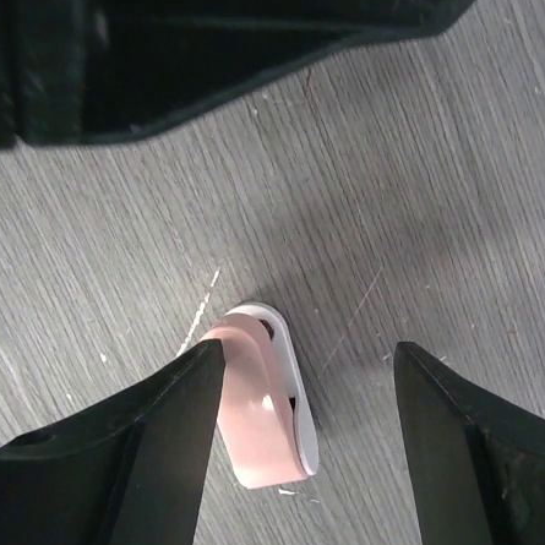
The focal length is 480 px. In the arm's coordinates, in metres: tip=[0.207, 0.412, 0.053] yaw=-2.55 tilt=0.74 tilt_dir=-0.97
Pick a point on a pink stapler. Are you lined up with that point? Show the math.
Pink stapler: at (265, 417)
Going straight down, the gripper lands at: (309, 326)
Gap right in the picture: about -0.014 m
Gap up in the picture: about -0.024 m
Picture right, in the arm's axes = (cos(yaw), sin(yaw)) = (cos(-2.55), sin(-2.55)) = (-0.830, -0.558)
Picture up, in the arm's axes = (-sin(yaw), cos(yaw)) = (0.558, -0.830)
Move = gap right * picture right + gap up * picture up = -0.014 * (-0.830, -0.558) + (-0.024) * (0.558, -0.830) = (-0.002, 0.028) m
New position = tip + move = (0.207, 0.412) + (-0.002, 0.028) = (0.205, 0.440) m
Length of the move = sqrt((-0.002)^2 + 0.028^2) = 0.028 m
Lined up (within 0.02 m)? 0.028 >= 0.02, so no
